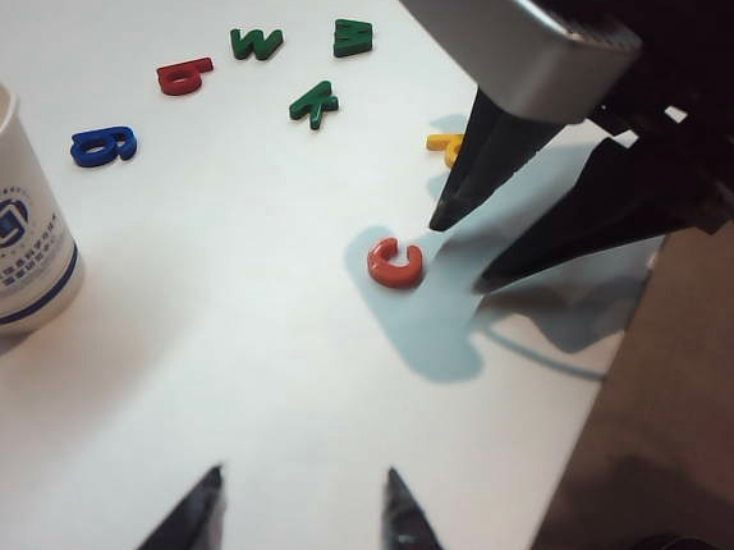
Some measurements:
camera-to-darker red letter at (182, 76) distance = 33.7 centimeters.
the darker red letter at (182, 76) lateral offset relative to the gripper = Left by 9.6 centimeters.
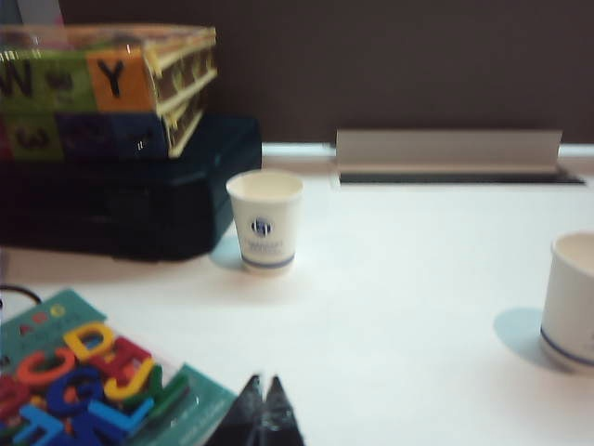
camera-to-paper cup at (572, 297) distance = 29.0 centimeters.
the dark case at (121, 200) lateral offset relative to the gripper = Left by 17.0 centimeters.
